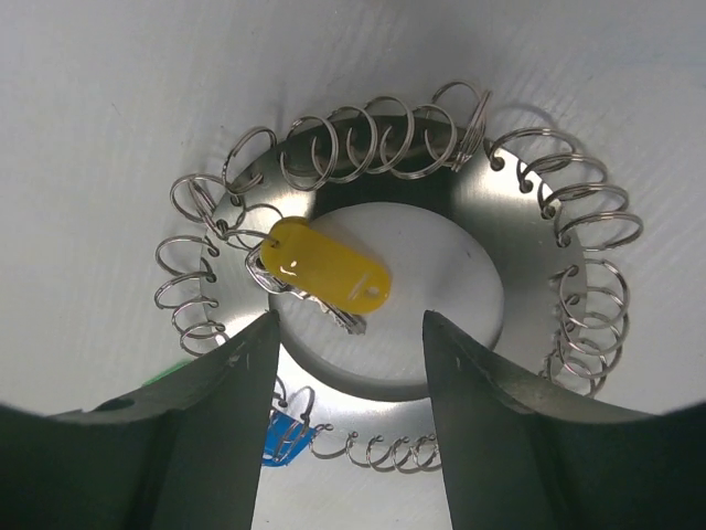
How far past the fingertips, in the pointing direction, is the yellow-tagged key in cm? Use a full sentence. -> The yellow-tagged key lies ahead of the gripper tips, along the gripper axis, by 1.7 centimeters.
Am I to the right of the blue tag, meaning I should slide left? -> Yes
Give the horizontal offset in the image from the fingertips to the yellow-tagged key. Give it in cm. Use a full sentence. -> With respect to the gripper tips, the lateral displacement of the yellow-tagged key is 1.8 centimeters to the left.
